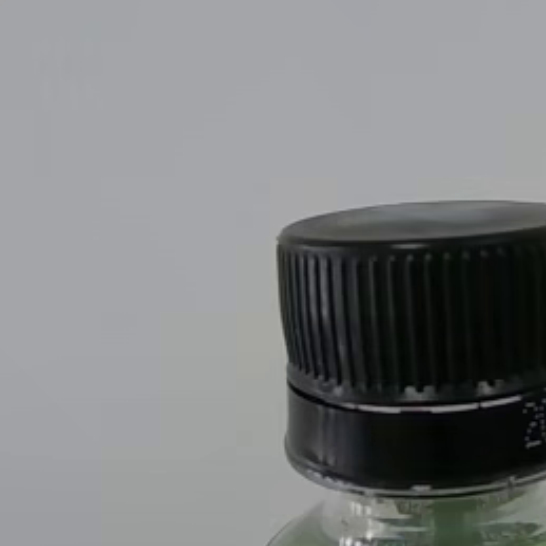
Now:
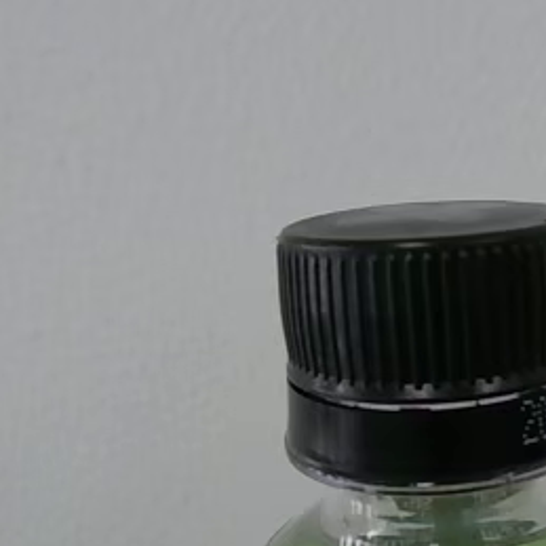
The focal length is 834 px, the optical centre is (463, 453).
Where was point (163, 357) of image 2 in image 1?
[262, 421]
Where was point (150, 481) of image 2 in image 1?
[251, 518]
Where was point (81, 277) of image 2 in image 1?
[198, 360]
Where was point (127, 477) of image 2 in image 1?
[233, 515]
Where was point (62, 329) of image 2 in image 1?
[182, 401]
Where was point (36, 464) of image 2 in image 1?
[160, 506]
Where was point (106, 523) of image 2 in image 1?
out of view
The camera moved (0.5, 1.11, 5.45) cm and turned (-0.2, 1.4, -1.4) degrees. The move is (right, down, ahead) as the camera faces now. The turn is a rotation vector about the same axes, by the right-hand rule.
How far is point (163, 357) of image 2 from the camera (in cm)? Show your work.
Same point in image 1: (262, 421)
Lens distortion: small
Without the rotation = (262, 421) rotated by (0.2, -1.4, 1.4) degrees = (241, 413)
Disparity in x = 241 - 163 = 78 px
Pixels from centre = 241 - 463 = -222 px
Depth = (focal length * move right - pixels from centre * move ahead) / disparity = (834 * 0.5 - (-222) * 5.45) / 78 = (417 - (-1209.9)) / 78 = 1626.9 / 78 = 20.9 cm
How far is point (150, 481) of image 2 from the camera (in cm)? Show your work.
Same point in image 1: (251, 518)
Lens distortion: small
Without the rotation = (251, 518) rotated by (0.2, -1.4, 1.4) degrees = (228, 510)
Disparity in x = 228 - 150 = 78 px
Pixels from centre = 228 - 463 = -235 px
Depth = (focal length * move right - pixels from centre * move ahead) / disparity = (834 * 0.5 - (-235) * 5.45) / 78 = (417 - (-1280.75)) / 78 = 1697.75 / 78 = 21.8 cm
